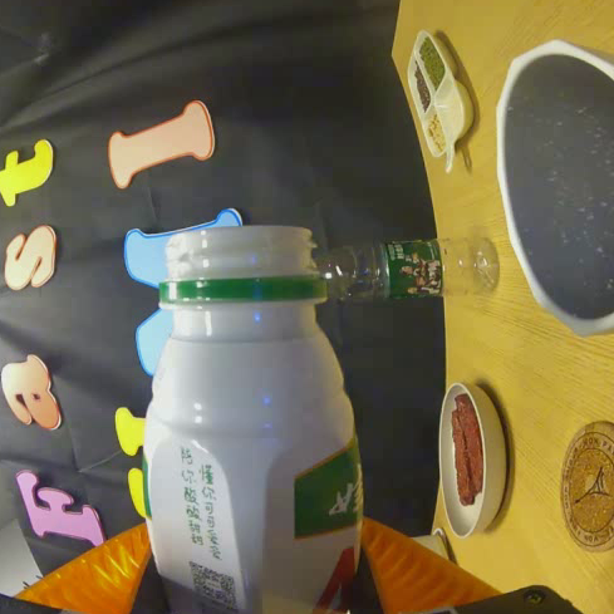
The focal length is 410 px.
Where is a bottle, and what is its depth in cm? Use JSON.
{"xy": [255, 477], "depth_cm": 8.0}
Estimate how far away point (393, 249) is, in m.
0.37
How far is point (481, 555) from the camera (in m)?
0.36
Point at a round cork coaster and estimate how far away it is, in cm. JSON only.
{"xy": [600, 477], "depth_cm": 15.9}
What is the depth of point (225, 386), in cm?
8.3
